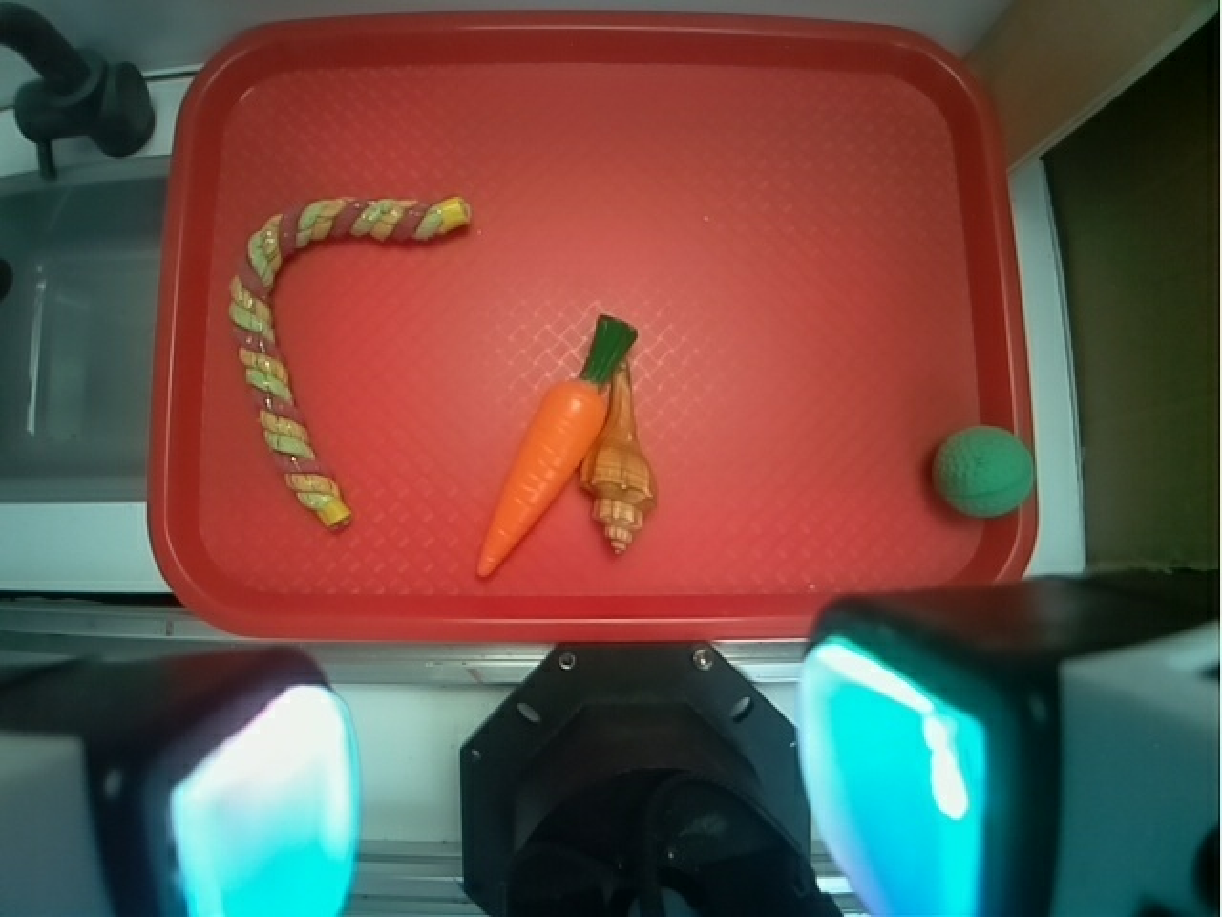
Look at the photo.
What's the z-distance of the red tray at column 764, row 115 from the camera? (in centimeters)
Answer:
Roughly 30.9 centimeters
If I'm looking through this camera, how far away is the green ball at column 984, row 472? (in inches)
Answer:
Roughly 10.3 inches
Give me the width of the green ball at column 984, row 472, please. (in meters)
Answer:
Roughly 0.041 meters
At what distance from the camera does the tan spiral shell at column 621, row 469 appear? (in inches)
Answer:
Roughly 10.5 inches
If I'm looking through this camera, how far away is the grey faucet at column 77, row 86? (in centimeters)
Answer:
Roughly 26.8 centimeters
